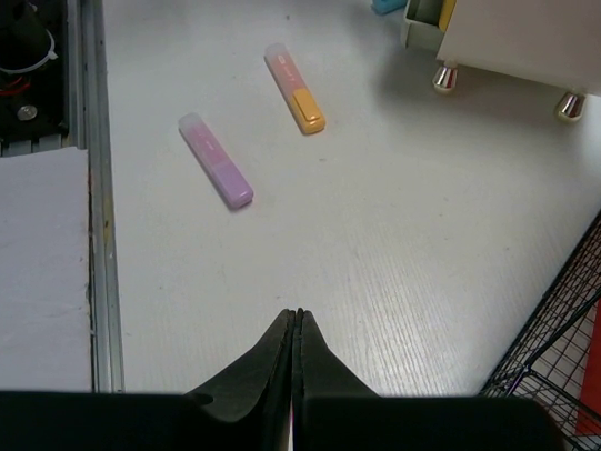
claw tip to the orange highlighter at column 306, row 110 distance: 0.330 m
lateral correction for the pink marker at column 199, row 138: left: 0.107 m
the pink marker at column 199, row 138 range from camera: 0.420 m
